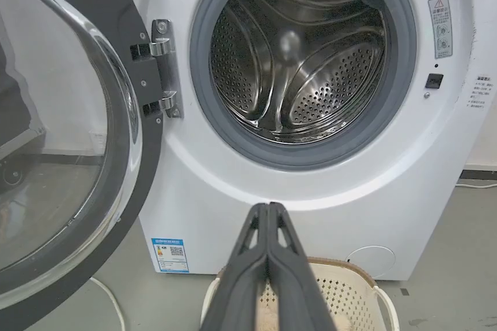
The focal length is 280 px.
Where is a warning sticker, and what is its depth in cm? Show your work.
Pixel: (169, 247)
Edge pixels: (156, 258), (184, 252)
Span in pixels = √((184 - 156)² + (258 - 252)²) = 29 px
Actual span ≈ 6.8 cm
Distance = focal length · actual span / span in pixels = 280 · 6.8 / 29 = 65.7 cm
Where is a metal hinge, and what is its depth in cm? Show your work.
Pixel: (163, 41)
Edge pixels: (159, 19), (171, 116)
Span in pixels = √((171 - 159)² + (116 - 19)²) = 98 px
Actual span ≈ 13.9 cm
Distance = focal length · actual span / span in pixels = 280 · 13.9 / 98 = 39.7 cm
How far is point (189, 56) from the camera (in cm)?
41.8
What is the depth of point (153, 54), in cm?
39.5
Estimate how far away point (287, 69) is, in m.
0.763
